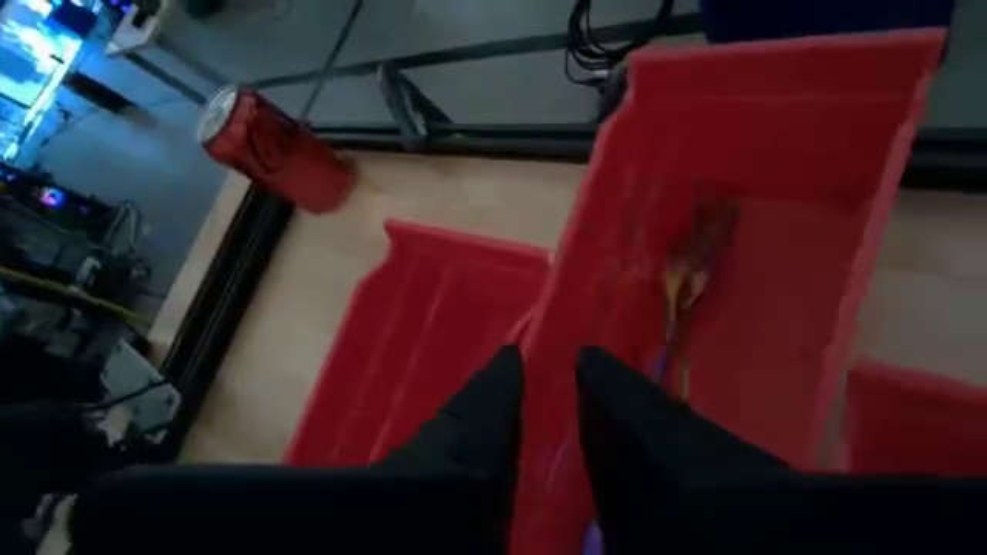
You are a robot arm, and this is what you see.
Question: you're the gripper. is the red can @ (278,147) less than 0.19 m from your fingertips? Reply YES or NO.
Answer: NO

